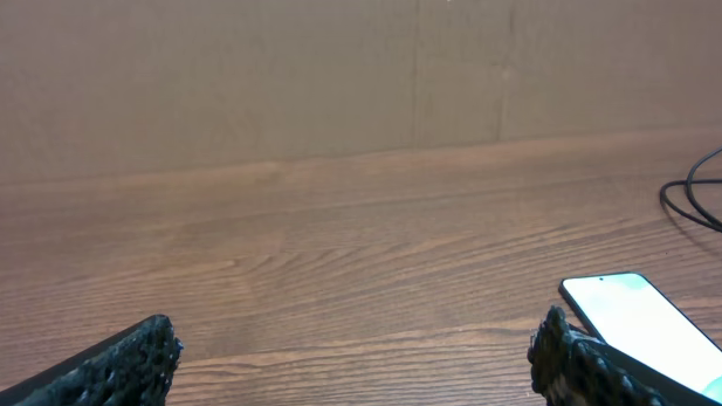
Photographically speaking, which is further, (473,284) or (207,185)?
(207,185)

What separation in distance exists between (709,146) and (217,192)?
0.751 meters

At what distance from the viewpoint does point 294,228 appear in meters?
0.446

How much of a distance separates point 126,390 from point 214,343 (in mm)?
250

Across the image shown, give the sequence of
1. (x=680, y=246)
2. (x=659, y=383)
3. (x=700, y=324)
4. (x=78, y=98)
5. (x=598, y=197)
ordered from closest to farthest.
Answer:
(x=659, y=383), (x=700, y=324), (x=680, y=246), (x=598, y=197), (x=78, y=98)

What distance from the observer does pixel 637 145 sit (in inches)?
23.53

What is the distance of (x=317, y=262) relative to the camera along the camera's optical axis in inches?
15.33

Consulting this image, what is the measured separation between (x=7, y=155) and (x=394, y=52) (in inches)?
23.99

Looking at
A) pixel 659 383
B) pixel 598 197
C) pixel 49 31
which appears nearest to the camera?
pixel 659 383

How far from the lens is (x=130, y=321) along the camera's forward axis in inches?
13.19

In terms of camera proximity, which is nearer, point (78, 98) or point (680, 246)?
point (680, 246)

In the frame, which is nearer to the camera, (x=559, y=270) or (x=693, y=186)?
(x=559, y=270)

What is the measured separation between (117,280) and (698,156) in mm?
782

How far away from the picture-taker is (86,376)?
2.64 inches

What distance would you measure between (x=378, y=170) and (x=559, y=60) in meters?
0.338

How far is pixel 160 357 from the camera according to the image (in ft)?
0.296

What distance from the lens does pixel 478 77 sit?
0.595 m

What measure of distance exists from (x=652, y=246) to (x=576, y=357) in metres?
0.394

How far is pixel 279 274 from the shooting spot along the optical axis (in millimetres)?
376

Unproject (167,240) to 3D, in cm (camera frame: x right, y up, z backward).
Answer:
(-22.3, -4.3, -43.9)

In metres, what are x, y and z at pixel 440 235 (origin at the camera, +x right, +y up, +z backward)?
(0.088, -0.036, -0.419)

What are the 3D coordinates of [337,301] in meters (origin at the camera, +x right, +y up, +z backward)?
(-0.021, -0.088, -0.340)

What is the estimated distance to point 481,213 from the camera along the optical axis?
452 mm
